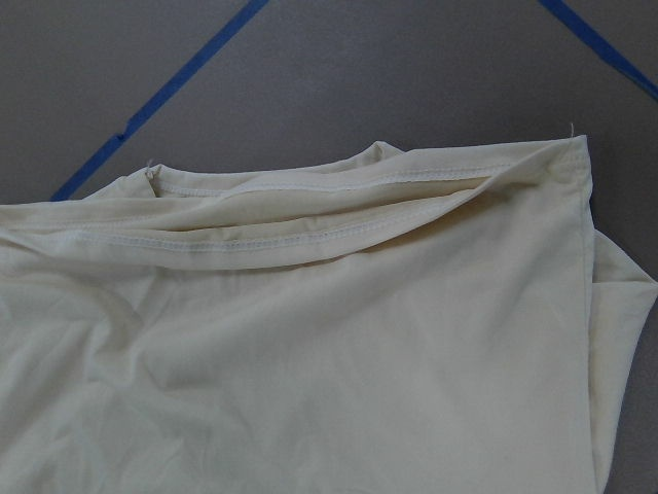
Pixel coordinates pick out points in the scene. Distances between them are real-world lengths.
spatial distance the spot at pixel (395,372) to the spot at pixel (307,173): 13.9 centimeters
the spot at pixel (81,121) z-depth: 34.2 centimeters
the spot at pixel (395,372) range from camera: 29.5 centimeters
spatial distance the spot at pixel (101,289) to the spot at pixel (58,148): 11.1 centimeters
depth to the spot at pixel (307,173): 31.4 centimeters
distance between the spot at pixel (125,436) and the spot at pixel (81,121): 22.2 centimeters
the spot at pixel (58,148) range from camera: 34.4 centimeters
